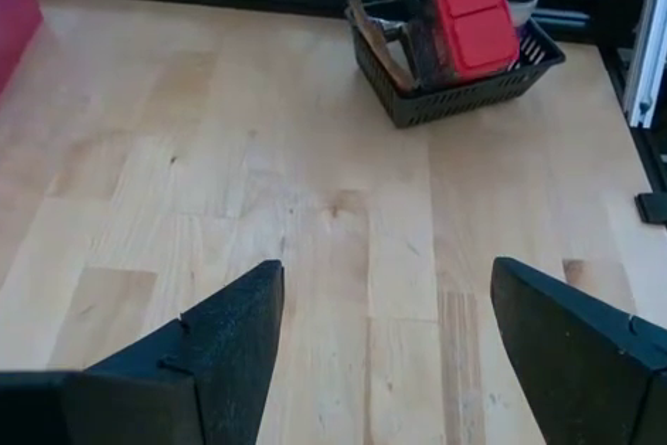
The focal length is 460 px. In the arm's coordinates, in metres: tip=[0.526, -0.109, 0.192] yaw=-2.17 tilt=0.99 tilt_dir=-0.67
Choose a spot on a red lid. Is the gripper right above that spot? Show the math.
Red lid: pixel (477, 29)
Where the gripper would land: (327, 423)
Error right in the picture ≈ 0.094 m
Error up in the picture ≈ 0.233 m
Picture right, in the arm's axes = (cos(yaw), sin(yaw)) = (cos(-2.17), sin(-2.17)) = (-0.564, -0.826)
Picture up, in the arm's axes = (-sin(yaw), cos(yaw)) = (0.826, -0.564)
Move = error right · picture right + error up · picture up = 0.094 · (-0.564, -0.826) + 0.233 · (0.826, -0.564) = (0.139, -0.209) m
New position = tip + move = (0.526, -0.109) + (0.139, -0.209) = (0.665, -0.318) m
Length of the move = √(0.139² + (-0.209)²) = 0.251 m
Lined up (within 0.02 m)? 0.251 ≥ 0.02, so no
